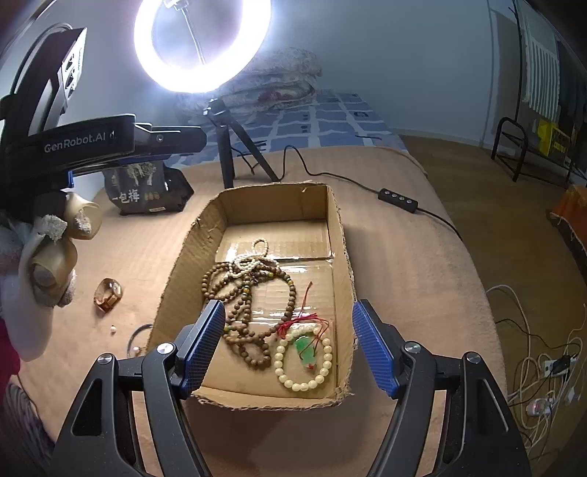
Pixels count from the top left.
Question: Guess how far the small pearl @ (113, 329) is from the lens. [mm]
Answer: 232 millimetres

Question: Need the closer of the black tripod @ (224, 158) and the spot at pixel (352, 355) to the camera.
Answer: the spot at pixel (352, 355)

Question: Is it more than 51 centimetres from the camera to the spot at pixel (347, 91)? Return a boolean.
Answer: true

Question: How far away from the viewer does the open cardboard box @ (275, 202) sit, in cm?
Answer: 31.6 centimetres

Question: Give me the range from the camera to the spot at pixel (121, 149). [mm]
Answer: 79 millimetres

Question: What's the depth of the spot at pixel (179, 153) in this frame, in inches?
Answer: 4.9 inches

